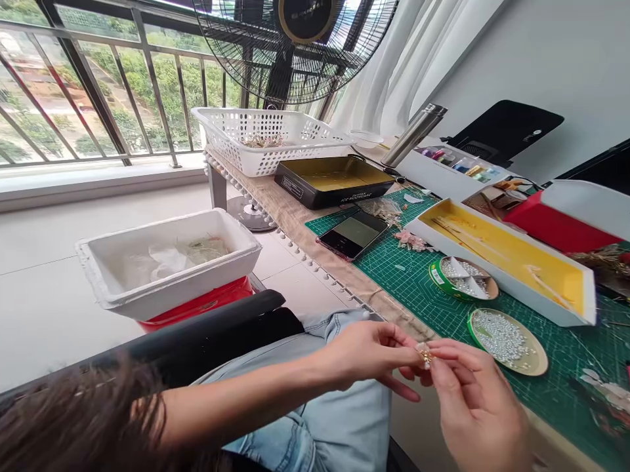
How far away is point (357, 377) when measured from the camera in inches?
7.34

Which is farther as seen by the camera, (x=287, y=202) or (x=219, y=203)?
(x=219, y=203)

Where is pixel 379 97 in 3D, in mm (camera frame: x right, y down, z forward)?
(468, -1377, 1639)

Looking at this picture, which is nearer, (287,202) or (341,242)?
(341,242)

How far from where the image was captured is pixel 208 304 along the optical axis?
0.501m

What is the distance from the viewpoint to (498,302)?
1.323 feet

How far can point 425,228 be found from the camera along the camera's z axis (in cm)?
44.7

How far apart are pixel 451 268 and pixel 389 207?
0.204m

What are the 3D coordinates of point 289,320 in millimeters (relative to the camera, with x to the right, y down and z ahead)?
(-69, 292, 534)

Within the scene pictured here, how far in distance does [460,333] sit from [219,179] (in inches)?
28.41

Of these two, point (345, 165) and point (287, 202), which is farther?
point (345, 165)

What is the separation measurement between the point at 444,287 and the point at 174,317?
1.861ft

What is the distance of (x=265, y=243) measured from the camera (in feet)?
3.355

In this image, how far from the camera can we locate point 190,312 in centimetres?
47.2

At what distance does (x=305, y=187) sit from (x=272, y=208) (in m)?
0.086

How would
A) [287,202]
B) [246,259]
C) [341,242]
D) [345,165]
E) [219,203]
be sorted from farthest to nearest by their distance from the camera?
[219,203]
[345,165]
[246,259]
[287,202]
[341,242]

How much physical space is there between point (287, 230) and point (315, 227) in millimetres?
60

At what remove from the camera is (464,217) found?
590 millimetres

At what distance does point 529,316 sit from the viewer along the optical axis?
0.404 m

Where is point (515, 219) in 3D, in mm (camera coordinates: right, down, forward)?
(543, -59, 651)

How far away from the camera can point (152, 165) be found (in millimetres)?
1232

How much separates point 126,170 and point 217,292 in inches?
54.18

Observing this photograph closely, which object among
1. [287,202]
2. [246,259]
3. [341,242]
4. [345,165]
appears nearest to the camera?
[341,242]
